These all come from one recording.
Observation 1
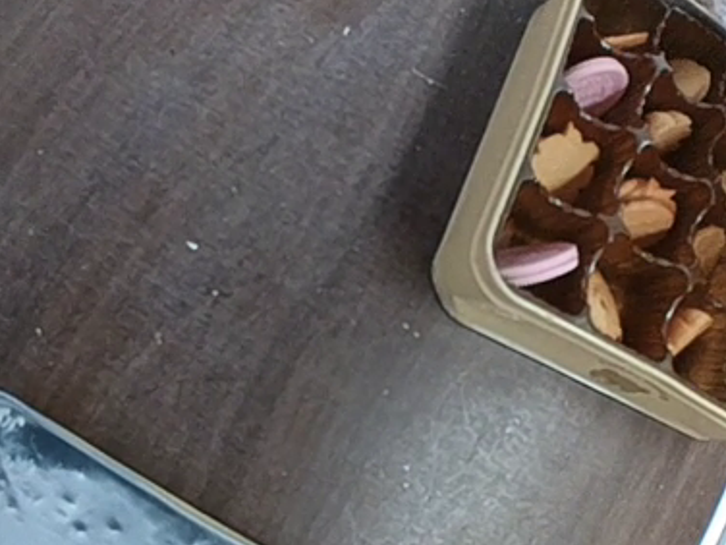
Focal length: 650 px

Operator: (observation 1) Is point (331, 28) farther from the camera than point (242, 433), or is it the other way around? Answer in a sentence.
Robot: Point (331, 28) is farther.
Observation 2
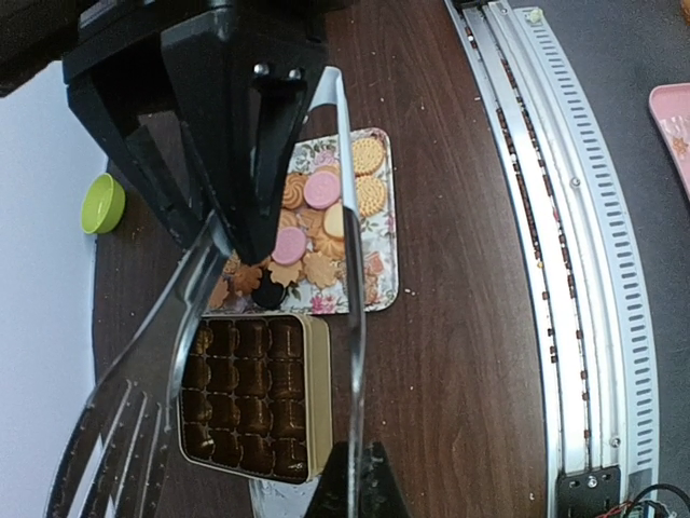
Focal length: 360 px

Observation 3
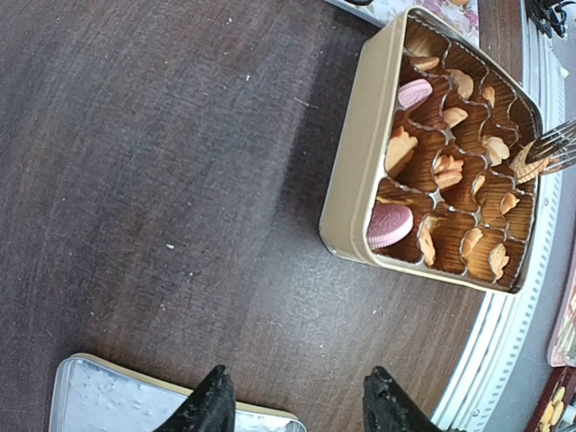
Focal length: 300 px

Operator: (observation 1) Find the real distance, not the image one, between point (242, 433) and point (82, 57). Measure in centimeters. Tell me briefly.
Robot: Looks like 17.7 cm.
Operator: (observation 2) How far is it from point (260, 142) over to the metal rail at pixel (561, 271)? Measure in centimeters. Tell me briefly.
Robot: Close to 32.7 cm.
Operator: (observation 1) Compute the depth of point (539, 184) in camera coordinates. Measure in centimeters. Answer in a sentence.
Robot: I'd say 24.9 cm.
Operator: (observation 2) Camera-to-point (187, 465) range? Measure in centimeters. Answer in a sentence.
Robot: It's 43.4 cm away.
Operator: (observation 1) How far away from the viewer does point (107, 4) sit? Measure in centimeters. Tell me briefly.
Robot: Estimated at 26.5 cm.
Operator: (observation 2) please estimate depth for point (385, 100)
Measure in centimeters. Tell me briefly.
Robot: Around 42.7 cm.
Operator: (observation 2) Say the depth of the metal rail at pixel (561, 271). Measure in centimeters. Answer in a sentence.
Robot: It's roughly 32.8 cm from the lens.
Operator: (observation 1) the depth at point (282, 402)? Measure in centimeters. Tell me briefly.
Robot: Close to 25.4 cm.
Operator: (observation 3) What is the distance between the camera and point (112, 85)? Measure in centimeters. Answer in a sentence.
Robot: Point (112, 85) sits about 15.7 cm away.
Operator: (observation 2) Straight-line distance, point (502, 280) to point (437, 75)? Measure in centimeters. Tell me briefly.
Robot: Close to 27.0 cm.
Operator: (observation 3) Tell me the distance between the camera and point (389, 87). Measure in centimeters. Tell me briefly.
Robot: Depth: 15.9 cm.
